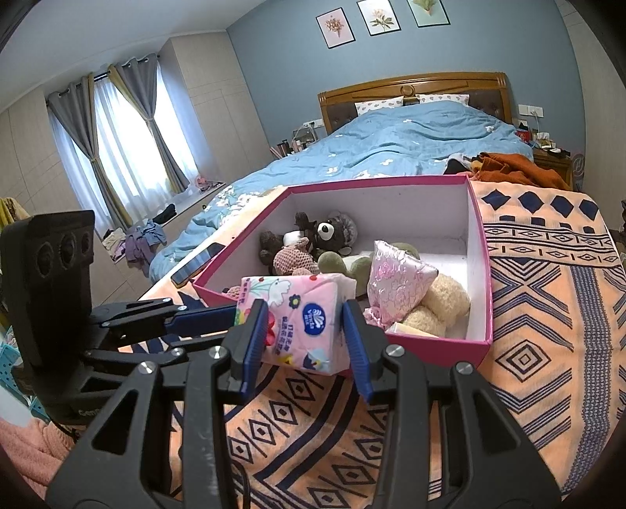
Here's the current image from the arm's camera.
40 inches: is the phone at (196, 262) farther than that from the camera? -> no
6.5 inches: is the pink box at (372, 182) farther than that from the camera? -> yes
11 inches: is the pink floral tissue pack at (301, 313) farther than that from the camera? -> no
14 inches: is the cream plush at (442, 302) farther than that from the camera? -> no
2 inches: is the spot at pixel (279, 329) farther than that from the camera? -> yes
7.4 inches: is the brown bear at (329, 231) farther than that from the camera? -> yes
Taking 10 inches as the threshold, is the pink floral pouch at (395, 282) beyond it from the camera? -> no
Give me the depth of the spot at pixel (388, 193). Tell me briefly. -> About 12.8 inches from the camera.
